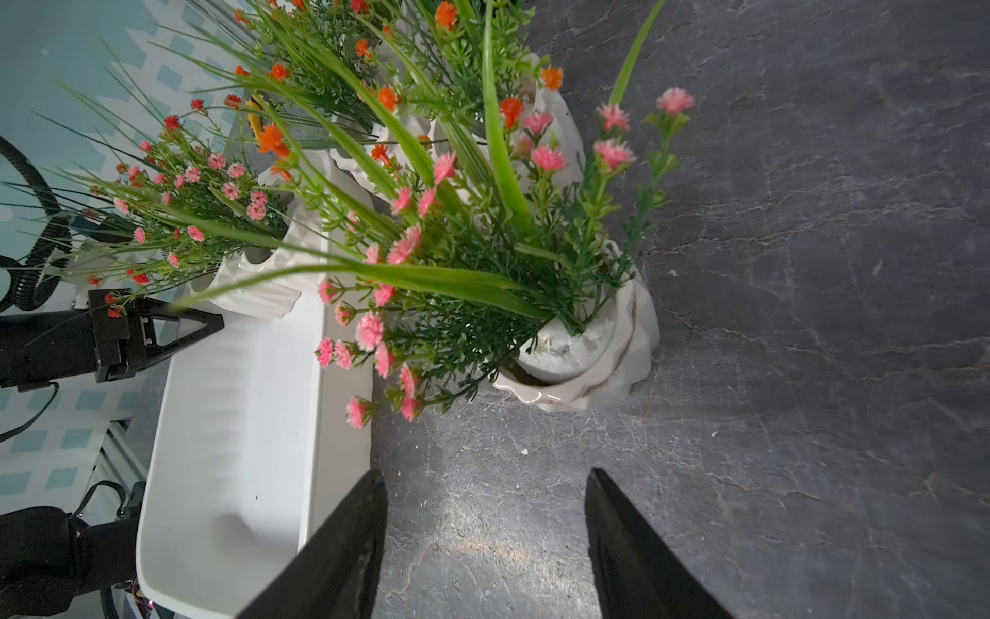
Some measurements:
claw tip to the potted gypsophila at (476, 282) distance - 5.6 cm.
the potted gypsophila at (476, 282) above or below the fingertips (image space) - Above.
